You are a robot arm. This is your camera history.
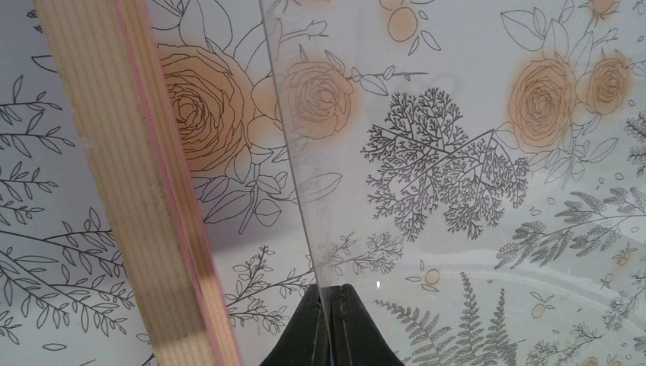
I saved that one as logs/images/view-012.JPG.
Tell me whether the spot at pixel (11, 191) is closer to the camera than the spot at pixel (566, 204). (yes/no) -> yes
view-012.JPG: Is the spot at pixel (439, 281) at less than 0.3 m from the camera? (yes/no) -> yes
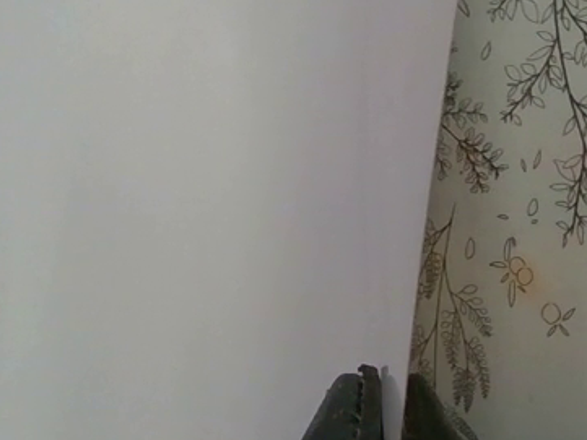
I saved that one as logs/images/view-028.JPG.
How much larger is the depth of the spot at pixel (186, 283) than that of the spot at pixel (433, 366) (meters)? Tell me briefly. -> 0.067 m.
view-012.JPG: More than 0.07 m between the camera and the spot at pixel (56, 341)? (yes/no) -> yes
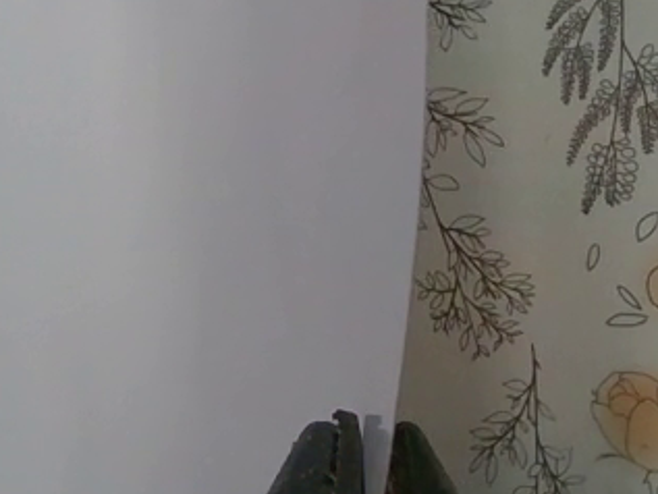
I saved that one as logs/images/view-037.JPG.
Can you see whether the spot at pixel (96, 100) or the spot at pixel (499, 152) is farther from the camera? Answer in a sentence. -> The farther one is the spot at pixel (96, 100).
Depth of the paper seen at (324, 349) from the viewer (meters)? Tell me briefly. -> About 0.196 m.
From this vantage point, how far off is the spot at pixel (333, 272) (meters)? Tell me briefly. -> Around 0.193 m.
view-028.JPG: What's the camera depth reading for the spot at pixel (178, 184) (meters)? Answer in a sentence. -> It's 0.291 m away.
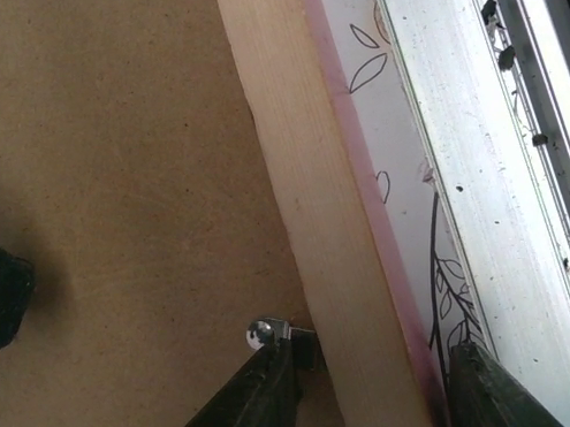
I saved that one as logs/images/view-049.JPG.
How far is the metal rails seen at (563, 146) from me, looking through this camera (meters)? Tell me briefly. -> 0.104 m, roughly.
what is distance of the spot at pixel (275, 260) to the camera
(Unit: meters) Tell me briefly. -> 0.108 m or so.
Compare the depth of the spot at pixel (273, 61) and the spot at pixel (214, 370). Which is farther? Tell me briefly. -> The spot at pixel (214, 370).
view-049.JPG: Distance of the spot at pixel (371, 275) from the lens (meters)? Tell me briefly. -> Maybe 0.082 m.
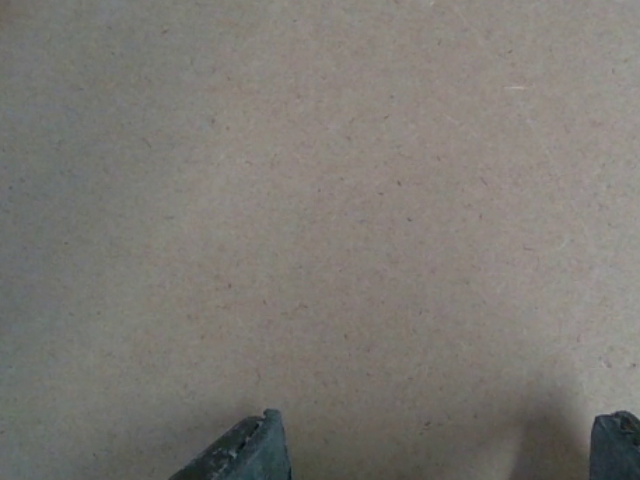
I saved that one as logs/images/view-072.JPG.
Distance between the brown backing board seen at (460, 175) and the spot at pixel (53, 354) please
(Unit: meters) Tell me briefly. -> Just about 0.077 m.
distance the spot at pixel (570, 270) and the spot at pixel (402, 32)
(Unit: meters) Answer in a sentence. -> They're about 0.055 m apart.
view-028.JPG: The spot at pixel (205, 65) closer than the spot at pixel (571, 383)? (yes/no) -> no
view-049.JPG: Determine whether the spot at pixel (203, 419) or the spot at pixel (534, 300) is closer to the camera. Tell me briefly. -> Should be the spot at pixel (203, 419).
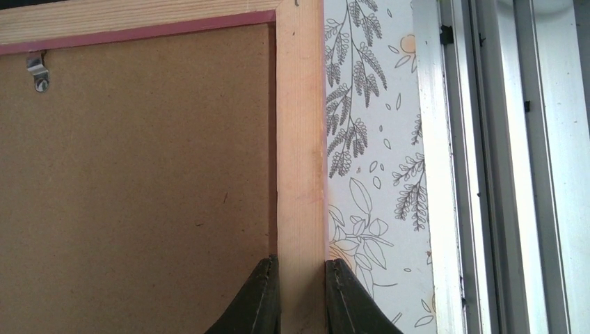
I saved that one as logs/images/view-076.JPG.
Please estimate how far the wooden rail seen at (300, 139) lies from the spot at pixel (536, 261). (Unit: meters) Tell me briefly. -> Looks like 0.139 m.
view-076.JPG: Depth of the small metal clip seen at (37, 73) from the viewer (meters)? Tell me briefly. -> Somewhere near 0.125 m.
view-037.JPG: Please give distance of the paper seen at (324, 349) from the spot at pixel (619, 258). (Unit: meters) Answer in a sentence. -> It's about 0.064 m.
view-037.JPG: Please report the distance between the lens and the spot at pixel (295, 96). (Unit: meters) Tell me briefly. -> About 0.194 m from the camera.
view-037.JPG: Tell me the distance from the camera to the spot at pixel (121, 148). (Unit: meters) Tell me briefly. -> 0.224 m, roughly.
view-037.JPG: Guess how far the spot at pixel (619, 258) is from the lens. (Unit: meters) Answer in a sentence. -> The depth is 0.174 m.
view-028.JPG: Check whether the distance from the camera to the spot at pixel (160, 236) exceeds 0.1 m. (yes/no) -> yes
